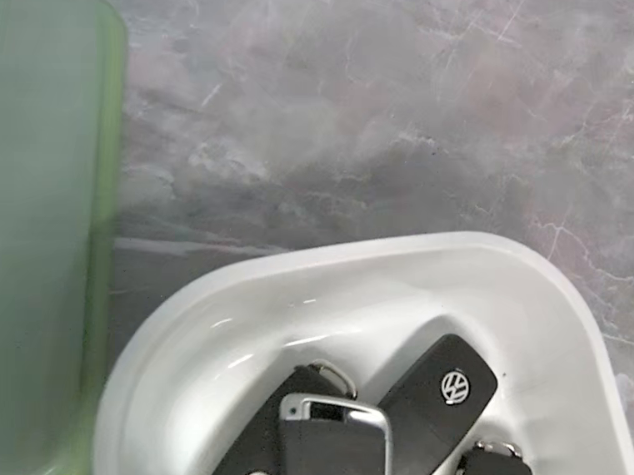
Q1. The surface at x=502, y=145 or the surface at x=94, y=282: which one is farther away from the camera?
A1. The surface at x=502, y=145.

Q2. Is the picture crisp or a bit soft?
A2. A bit soft, but clear enough

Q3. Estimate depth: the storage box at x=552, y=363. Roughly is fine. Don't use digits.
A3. Twenty centimetres.

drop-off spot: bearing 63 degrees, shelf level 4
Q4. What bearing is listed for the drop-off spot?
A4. The drop-off spot's bearing is 63 degrees.

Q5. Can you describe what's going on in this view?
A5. A glossy white container with rounded corners sits on a grey marbled surface, holding several dark car key fobs, one with a Volkswagen logo. Along the left side is part of a translucent green object. The rest of the surface in view is mostly clear.

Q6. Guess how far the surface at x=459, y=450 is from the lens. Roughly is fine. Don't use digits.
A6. Twenty-two centimetres.

